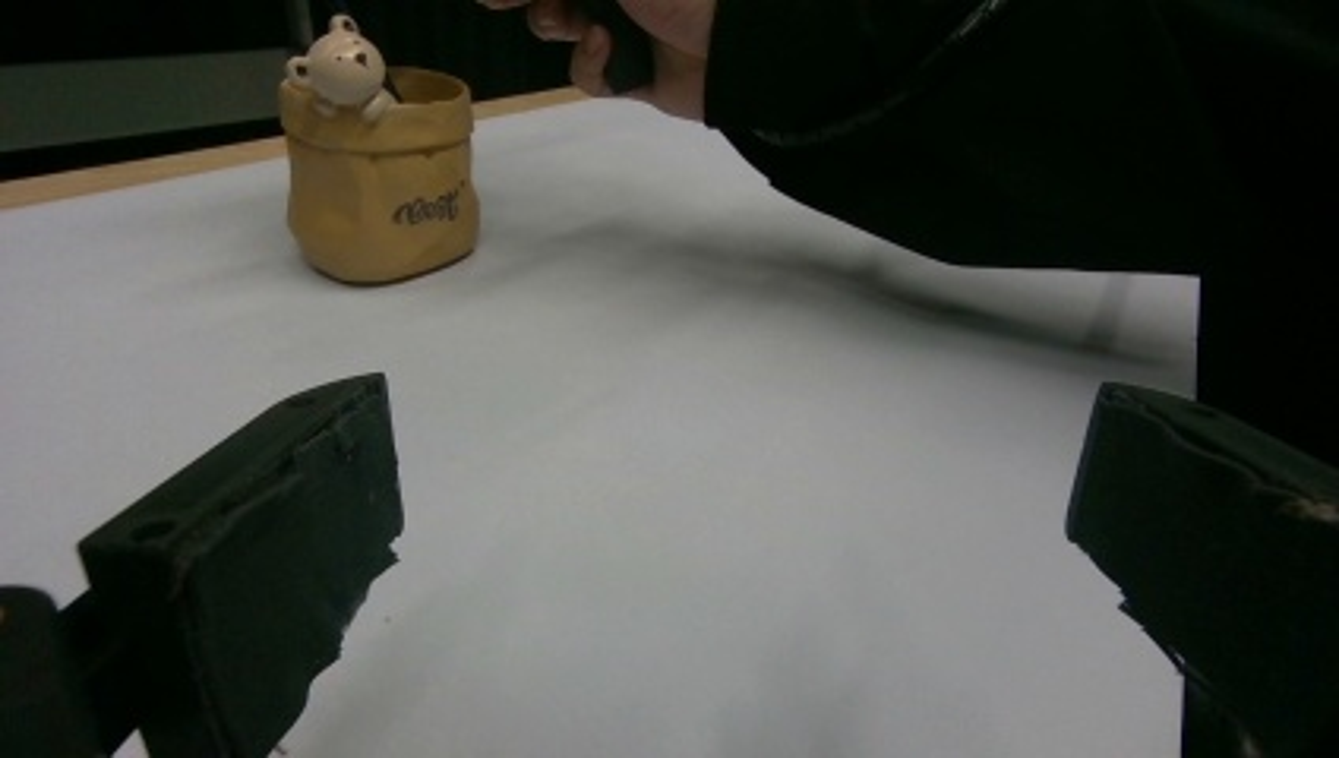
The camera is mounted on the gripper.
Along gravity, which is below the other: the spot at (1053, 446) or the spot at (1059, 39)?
It's the spot at (1053, 446).
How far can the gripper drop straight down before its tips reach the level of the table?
I'd estimate 90 mm.
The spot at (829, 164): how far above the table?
Its height is 73 mm.
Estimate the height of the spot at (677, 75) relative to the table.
It's 93 mm up.
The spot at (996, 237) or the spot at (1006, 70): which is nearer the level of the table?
It's the spot at (996, 237).
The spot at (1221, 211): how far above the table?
It's 88 mm up.
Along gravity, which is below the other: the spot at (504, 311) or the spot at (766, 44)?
It's the spot at (504, 311).
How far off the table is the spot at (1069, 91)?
It's 120 mm up.
